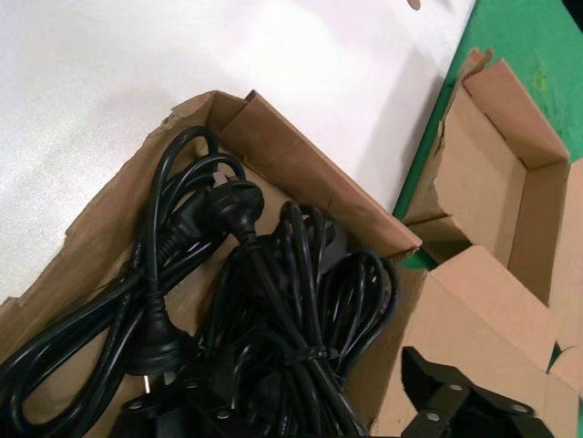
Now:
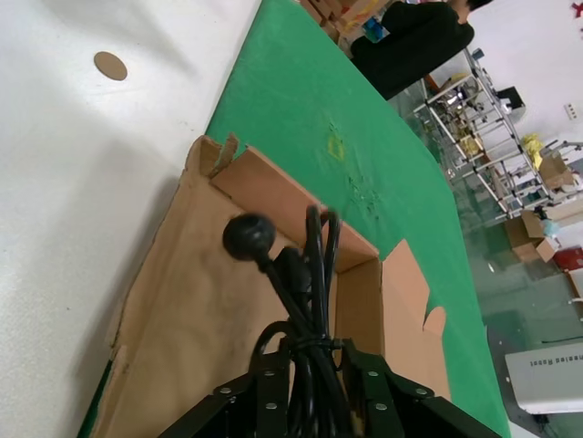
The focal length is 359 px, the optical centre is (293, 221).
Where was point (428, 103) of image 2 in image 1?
out of view
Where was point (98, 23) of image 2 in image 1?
out of view
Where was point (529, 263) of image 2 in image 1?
out of view
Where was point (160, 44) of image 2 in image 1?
out of view
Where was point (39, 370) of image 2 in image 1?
[391, 150]
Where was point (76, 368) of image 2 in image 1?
[402, 156]
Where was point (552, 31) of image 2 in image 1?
out of view
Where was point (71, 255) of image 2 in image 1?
[400, 103]
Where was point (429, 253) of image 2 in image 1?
out of view
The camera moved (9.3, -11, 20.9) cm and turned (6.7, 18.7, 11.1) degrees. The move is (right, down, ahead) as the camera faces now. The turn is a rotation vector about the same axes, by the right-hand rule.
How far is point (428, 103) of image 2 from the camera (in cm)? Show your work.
Same point in image 1: out of view, so can't triangulate
Estimated depth ~ 417.9 cm
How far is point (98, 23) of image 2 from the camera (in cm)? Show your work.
Same point in image 1: out of view, so can't triangulate
Estimated depth ~ 29.4 cm
